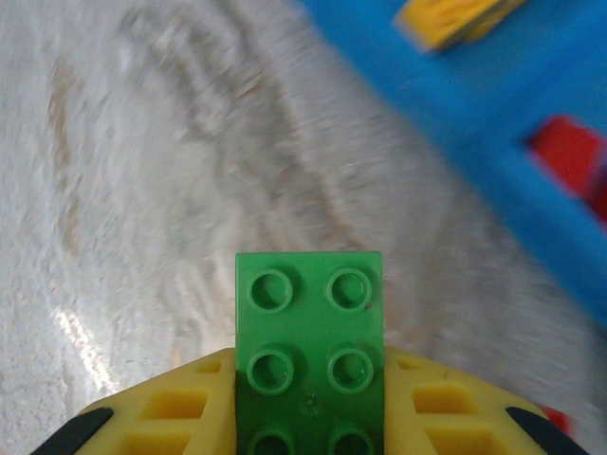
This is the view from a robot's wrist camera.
**Question:** Guess how far the point at (347, 109) is from the lens. (Unit: mm) Answer in JSON.
**Answer:** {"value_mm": 231}

**Question:** Depth of the point at (353, 175) from the viewer, in mm? Answer in JSON.
**Answer:** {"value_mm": 223}

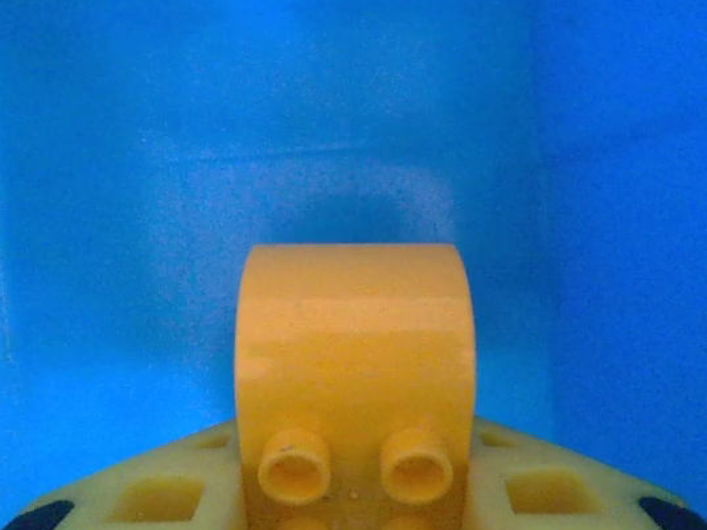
**Question:** Guess how far the point at (460, 364) is from the lens. (Unit: mm) Answer in JSON.
**Answer:** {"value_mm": 73}

**Question:** Depth of the point at (54, 187) from the viewer, in mm? Answer in JSON.
**Answer:** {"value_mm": 117}

